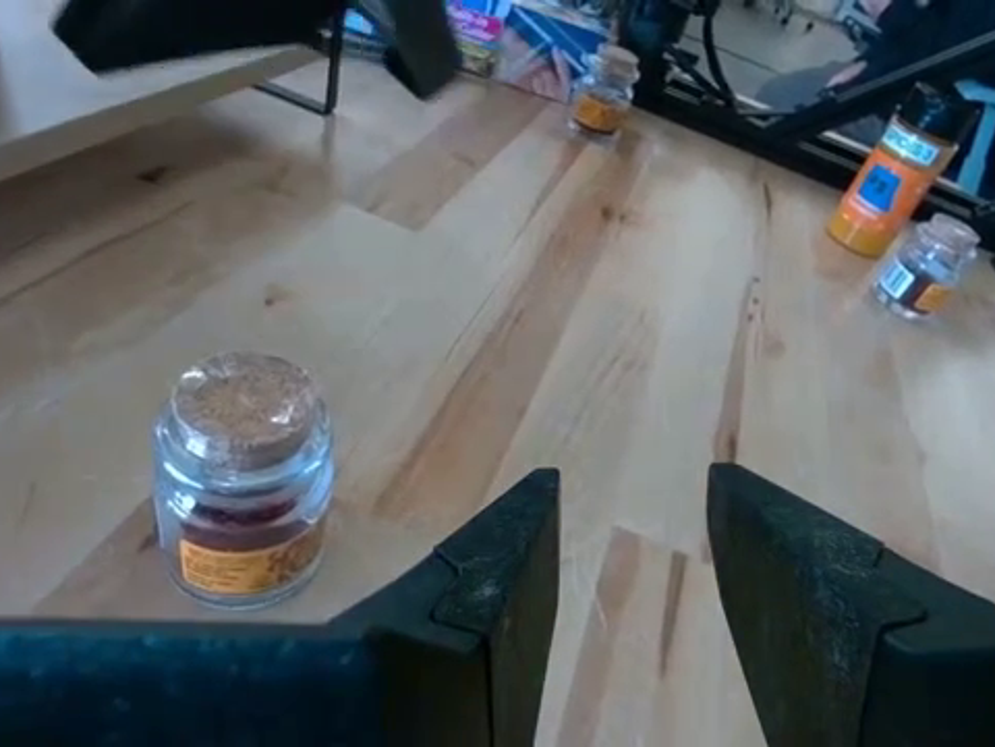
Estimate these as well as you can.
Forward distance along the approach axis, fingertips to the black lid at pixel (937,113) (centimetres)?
Looks like 37.2 centimetres.
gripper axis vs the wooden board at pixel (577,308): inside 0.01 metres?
nope
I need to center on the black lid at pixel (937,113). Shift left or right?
Right, that's it.
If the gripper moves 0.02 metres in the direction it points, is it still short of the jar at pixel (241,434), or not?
yep
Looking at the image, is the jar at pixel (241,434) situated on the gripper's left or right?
The answer is left.
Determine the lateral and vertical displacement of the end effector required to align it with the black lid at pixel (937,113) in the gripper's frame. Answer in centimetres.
In gripper coordinates, pointing the fingers straight at the black lid at pixel (937,113) calls for a shift of 23.1 centimetres to the right and 7.0 centimetres up.
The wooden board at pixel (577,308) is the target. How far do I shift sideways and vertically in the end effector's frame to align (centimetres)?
You'd move 0.6 centimetres to the left and 2.4 centimetres down.
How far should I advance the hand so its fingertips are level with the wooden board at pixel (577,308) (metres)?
0.223 metres or so.
